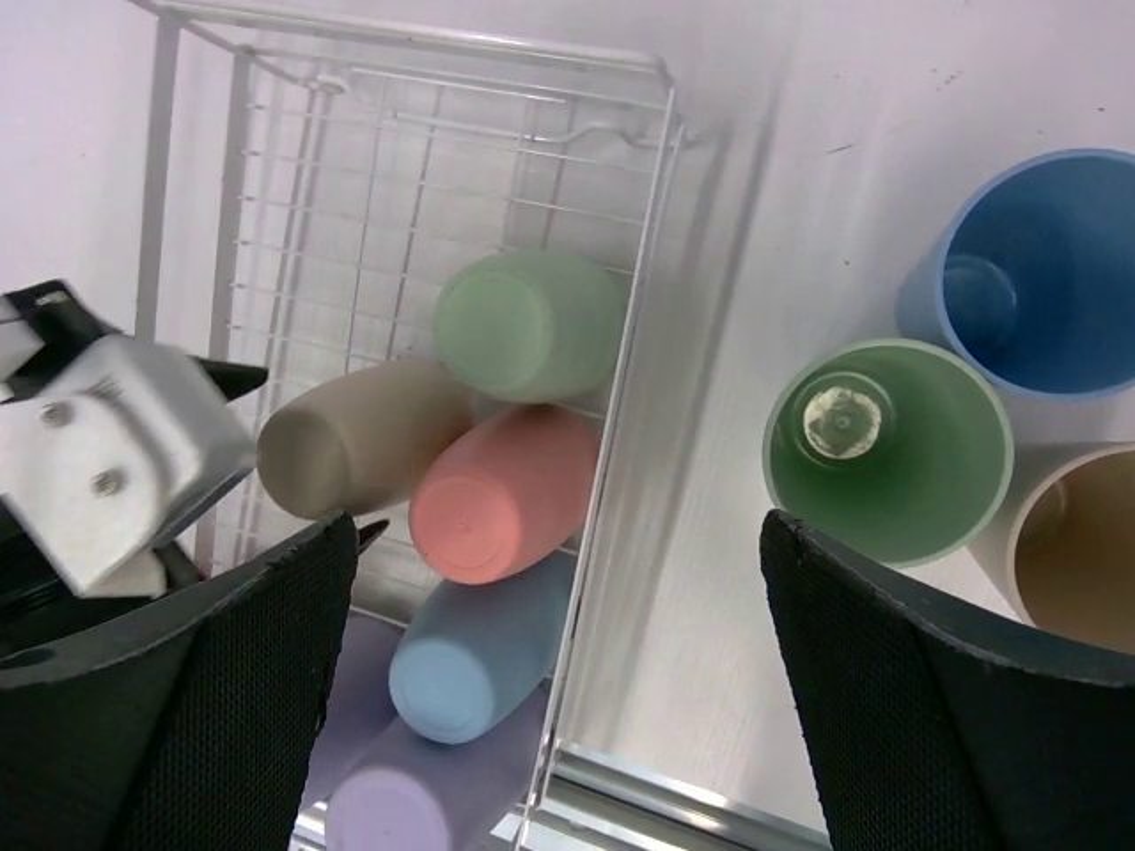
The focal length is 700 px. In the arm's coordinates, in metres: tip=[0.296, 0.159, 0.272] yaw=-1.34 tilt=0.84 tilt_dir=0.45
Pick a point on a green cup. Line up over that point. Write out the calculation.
Green cup: pixel (525, 320)
Spot straight below the gripper: (668, 439)
Offset right in the image ≈ -0.041 m
Offset up in the image ≈ 0.056 m
Image right, in the arm's axes = (cos(yaw), sin(yaw)) = (cos(-1.34), sin(-1.34)) = (0.229, -0.973)
Image up, in the arm's axes = (-sin(yaw), cos(yaw)) = (0.973, 0.229)
Move = offset right × image right + offset up × image up = -0.041 × (0.229, -0.973) + 0.056 × (0.973, 0.229) = (0.045, 0.053) m
New position = tip + move = (0.296, 0.159) + (0.045, 0.053) = (0.341, 0.212) m
Distance to move = √(0.045² + 0.053²) = 0.070 m
Already lined up (within 0.02 m)? 0.070 ≥ 0.02, so no
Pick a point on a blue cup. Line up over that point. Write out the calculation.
Blue cup: pixel (1025, 284)
Spot straight below the gripper: (668, 439)
Offset right in the image ≈ 0.178 m
Offset up in the image ≈ 0.080 m
Image right, in the arm's axes = (cos(yaw), sin(yaw)) = (cos(-1.34), sin(-1.34)) = (0.229, -0.973)
Image up, in the arm's axes = (-sin(yaw), cos(yaw)) = (0.973, 0.229)
Move = offset right × image right + offset up × image up = 0.178 × (0.229, -0.973) + 0.080 × (0.973, 0.229) = (0.119, -0.155) m
New position = tip + move = (0.296, 0.159) + (0.119, -0.155) = (0.415, 0.004) m
Distance to move = √(0.119² + (-0.155)²) = 0.195 m
Already lined up (within 0.02 m)? 0.195 ≥ 0.02, so no
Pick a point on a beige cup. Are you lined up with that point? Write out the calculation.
Beige cup: pixel (352, 447)
Spot straight below the gripper: (668, 439)
Offset right in the image ≈ -0.123 m
Offset up in the image ≈ 0.005 m
Image right, in the arm's axes = (cos(yaw), sin(yaw)) = (cos(-1.34), sin(-1.34)) = (0.229, -0.973)
Image up, in the arm's axes = (-sin(yaw), cos(yaw)) = (0.973, 0.229)
Move = offset right × image right + offset up × image up = -0.123 × (0.229, -0.973) + 0.005 × (0.973, 0.229) = (-0.023, 0.121) m
New position = tip + move = (0.296, 0.159) + (-0.023, 0.121) = (0.273, 0.280) m
Distance to move = √((-0.023)² + 0.121²) = 0.123 m
Lined up (within 0.02 m)? 0.123 ≥ 0.02, so no
